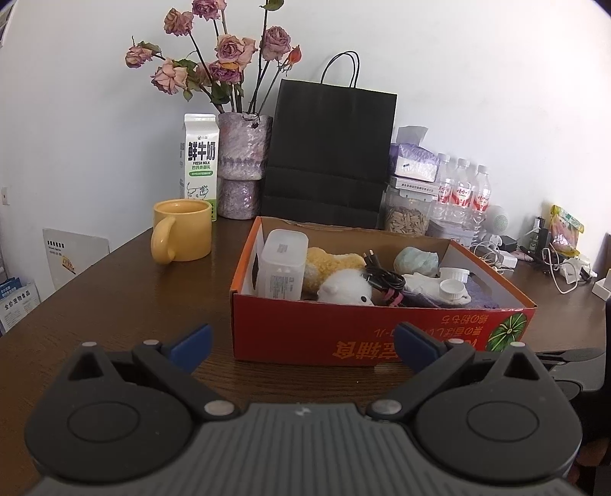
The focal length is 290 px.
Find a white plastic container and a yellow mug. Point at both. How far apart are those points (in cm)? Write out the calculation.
White plastic container: pixel (283, 263), depth ~ 25.0 cm
Yellow mug: pixel (183, 235), depth ~ 38.5 cm
Gap across the image ~ 15.9 cm
Depth gap = 38.5 - 25.0 = 13.5 cm
Distance = sqrt(gap across the image**2 + depth gap**2) = sqrt(15.9**2 + 13.5**2) = 20.9 cm
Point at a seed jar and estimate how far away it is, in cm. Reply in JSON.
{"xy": [407, 214], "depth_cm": 59.1}
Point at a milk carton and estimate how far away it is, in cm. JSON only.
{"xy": [201, 164], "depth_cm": 53.6}
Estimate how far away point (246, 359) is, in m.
0.235
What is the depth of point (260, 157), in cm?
58.6
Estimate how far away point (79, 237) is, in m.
0.800
